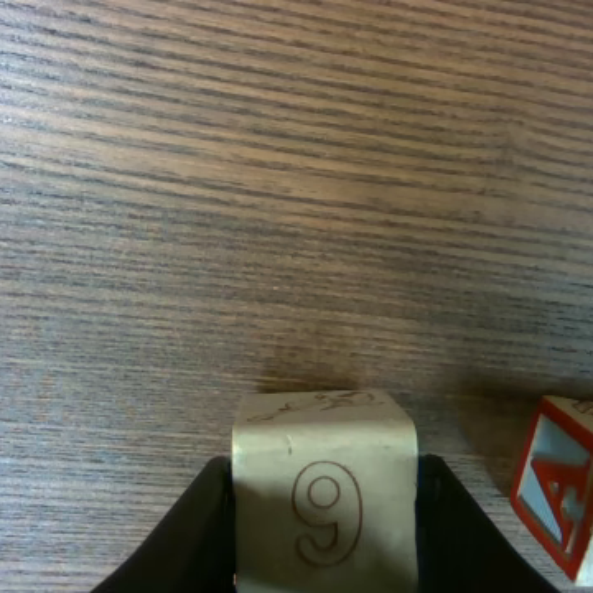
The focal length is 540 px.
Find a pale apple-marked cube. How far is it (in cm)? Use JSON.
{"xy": [323, 445], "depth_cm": 8.5}
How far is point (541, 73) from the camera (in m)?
0.114
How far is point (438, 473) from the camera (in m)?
0.084
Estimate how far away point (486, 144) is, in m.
0.115
